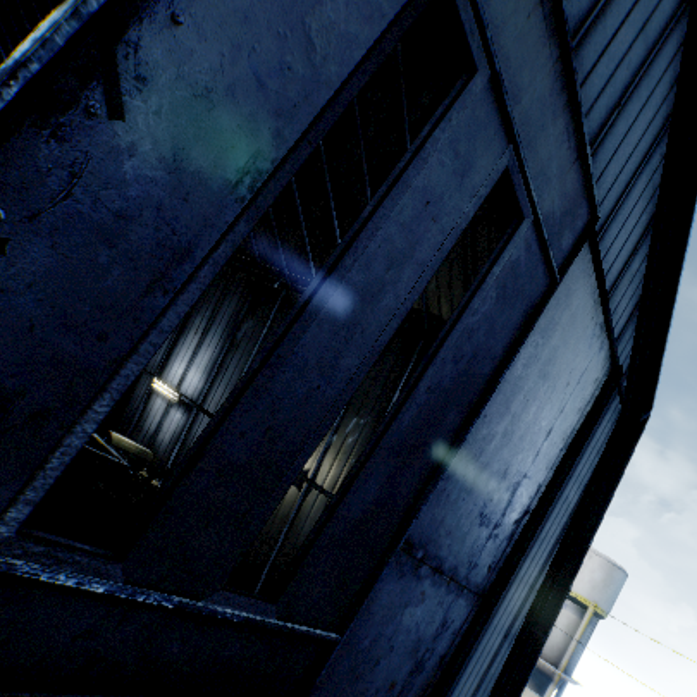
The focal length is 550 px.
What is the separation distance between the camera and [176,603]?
3.59 metres

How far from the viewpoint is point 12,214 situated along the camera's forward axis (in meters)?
2.45

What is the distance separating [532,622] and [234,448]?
31.0 feet

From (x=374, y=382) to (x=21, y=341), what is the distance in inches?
493

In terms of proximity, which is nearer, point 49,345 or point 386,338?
point 49,345

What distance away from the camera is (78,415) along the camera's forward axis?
9.39 feet

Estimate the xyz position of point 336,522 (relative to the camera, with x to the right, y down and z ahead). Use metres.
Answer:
(-0.09, 1.49, 4.61)

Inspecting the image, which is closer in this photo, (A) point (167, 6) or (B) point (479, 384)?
(A) point (167, 6)

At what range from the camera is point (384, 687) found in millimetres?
6601

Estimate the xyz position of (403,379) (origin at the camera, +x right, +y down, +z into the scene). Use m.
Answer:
(1.47, 0.85, 14.28)

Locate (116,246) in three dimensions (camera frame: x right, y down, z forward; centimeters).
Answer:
(-109, -47, 277)

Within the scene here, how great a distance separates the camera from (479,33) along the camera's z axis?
409cm

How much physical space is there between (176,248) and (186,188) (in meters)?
0.30

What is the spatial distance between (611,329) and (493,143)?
4.87m

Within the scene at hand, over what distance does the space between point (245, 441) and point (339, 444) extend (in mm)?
11412

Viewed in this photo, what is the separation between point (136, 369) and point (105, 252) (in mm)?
619

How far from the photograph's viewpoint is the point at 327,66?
329 centimetres

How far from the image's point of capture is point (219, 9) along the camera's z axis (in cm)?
279

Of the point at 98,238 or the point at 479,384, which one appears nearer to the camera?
the point at 98,238

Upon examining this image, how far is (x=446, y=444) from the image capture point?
5.55 metres

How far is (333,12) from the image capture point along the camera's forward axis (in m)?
3.22

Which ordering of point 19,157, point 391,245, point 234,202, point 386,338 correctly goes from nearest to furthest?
1. point 19,157
2. point 234,202
3. point 391,245
4. point 386,338

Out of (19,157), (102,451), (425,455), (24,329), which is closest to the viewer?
(19,157)
